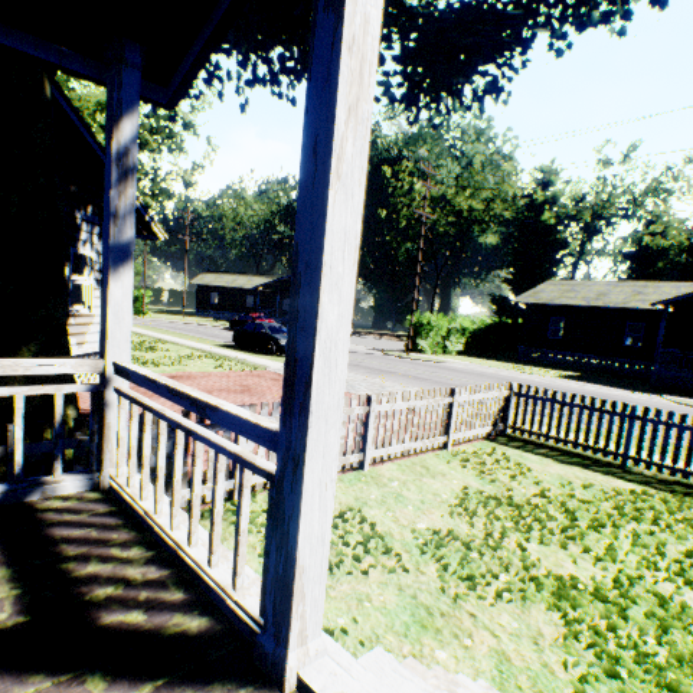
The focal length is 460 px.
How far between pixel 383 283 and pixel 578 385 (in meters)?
53.9

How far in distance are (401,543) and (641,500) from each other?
15.4ft

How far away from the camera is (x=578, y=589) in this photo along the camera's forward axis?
15.6ft

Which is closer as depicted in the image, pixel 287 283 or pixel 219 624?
pixel 219 624

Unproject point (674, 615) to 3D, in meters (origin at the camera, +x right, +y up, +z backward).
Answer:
(3.10, -2.56, -4.46)

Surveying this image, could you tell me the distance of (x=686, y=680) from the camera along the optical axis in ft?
11.8

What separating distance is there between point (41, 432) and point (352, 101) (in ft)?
14.1

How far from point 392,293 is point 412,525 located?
70.5 meters

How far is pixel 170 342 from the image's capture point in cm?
2485

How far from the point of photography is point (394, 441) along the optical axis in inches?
327

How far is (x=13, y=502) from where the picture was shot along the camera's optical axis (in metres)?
3.24

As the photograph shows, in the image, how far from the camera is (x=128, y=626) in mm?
2162

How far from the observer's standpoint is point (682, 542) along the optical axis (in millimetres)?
6176

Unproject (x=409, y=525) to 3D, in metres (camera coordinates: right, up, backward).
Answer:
(0.79, -2.29, -5.85)

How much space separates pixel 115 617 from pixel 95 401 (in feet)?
6.24

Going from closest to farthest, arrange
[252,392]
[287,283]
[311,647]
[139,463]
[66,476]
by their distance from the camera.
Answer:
[311,647] < [66,476] < [139,463] < [252,392] < [287,283]

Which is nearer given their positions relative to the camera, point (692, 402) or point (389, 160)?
point (692, 402)

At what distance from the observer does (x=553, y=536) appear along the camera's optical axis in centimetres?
601

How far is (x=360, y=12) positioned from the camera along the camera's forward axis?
1770 millimetres

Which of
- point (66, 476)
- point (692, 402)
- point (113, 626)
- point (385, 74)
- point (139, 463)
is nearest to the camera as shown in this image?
point (113, 626)

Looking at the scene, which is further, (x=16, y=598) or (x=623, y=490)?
(x=623, y=490)

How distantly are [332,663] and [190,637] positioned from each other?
2.34ft

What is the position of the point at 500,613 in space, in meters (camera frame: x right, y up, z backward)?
(1.41, -2.47, -4.25)
